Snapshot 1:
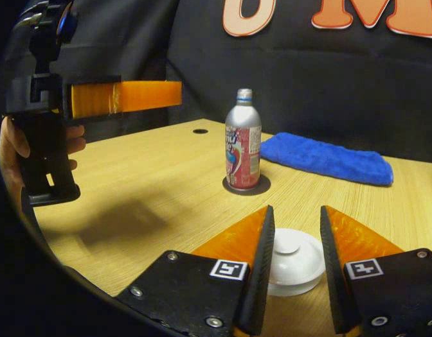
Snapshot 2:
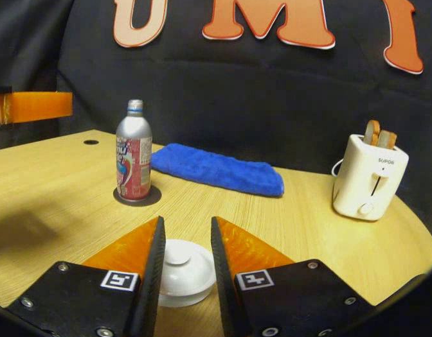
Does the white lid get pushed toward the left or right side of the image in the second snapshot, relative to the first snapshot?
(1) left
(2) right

1

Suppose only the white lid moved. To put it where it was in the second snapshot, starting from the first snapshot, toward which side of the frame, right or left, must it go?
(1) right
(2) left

2

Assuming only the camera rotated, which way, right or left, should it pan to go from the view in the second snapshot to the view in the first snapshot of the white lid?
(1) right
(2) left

2

